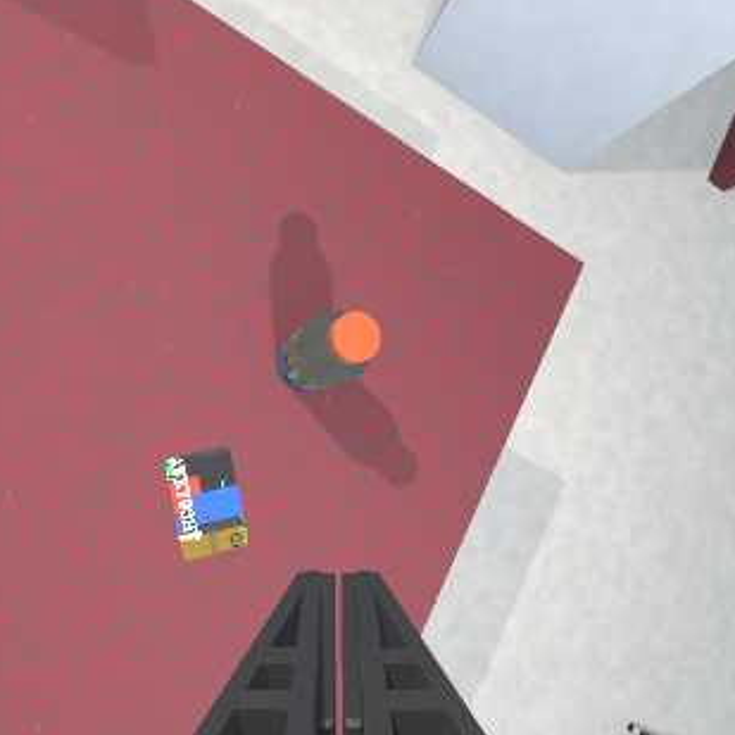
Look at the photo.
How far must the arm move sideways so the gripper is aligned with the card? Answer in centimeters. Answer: left 10.9 cm
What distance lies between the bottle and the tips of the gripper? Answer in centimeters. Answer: about 25.6 cm
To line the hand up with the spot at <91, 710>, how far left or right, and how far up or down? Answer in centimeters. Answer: left 19.2 cm, then down 30.5 cm
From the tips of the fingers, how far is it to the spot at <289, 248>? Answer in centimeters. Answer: about 41.3 cm
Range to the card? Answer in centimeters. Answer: about 42.9 cm
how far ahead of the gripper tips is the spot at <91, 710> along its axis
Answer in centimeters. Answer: about 24.6 cm
